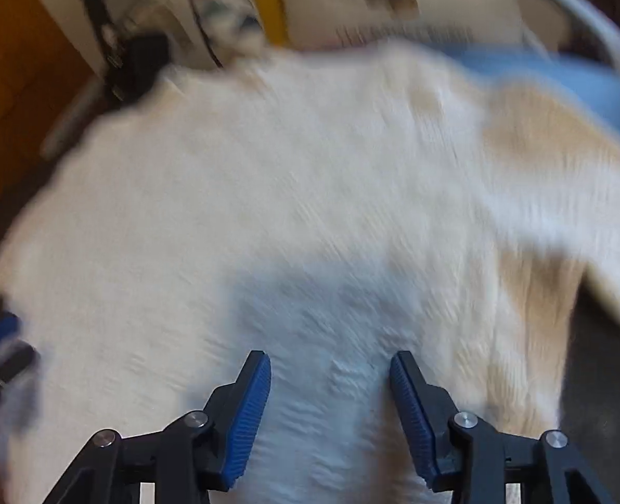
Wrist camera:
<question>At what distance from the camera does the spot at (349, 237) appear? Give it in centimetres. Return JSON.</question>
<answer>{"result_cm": 13.5}</answer>
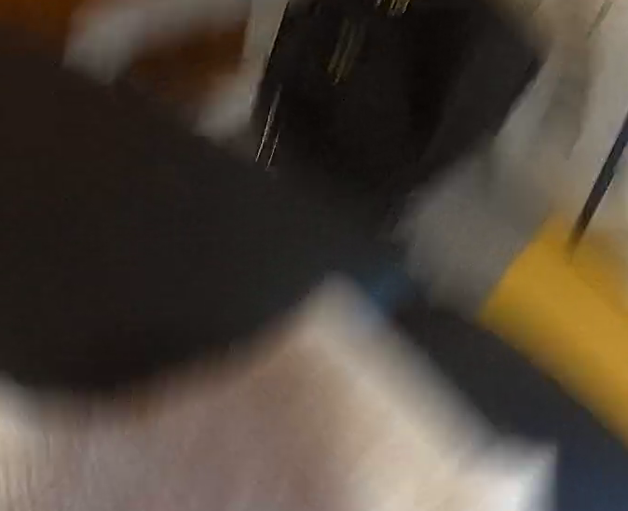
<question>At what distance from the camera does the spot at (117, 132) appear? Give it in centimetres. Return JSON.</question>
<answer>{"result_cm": 32.6}</answer>
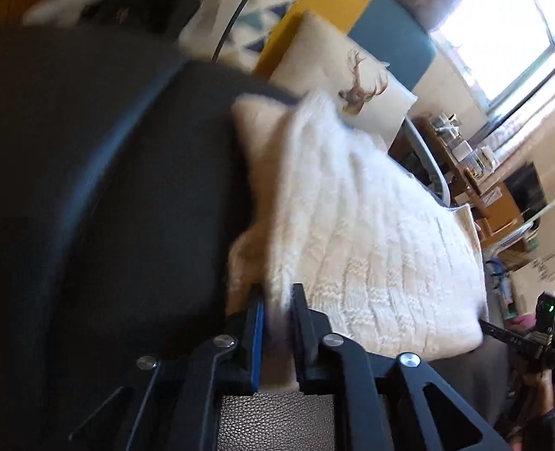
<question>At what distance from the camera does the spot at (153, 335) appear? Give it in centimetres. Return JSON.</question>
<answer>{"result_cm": 10.0}</answer>
